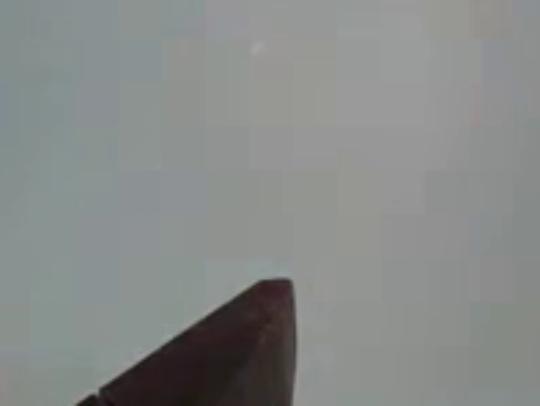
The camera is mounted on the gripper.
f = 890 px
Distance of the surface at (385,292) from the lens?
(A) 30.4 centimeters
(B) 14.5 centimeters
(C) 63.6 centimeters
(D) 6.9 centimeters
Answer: (A)
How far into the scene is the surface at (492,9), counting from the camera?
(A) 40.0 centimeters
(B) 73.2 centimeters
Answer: (A)
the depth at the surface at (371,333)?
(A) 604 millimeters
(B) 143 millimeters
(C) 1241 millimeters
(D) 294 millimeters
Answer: (D)
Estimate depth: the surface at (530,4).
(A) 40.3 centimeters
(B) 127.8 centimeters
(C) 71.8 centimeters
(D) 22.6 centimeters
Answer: (A)
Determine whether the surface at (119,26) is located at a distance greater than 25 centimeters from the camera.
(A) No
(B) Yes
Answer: (B)
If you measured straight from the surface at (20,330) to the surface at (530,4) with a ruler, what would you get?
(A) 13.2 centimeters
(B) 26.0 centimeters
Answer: (B)
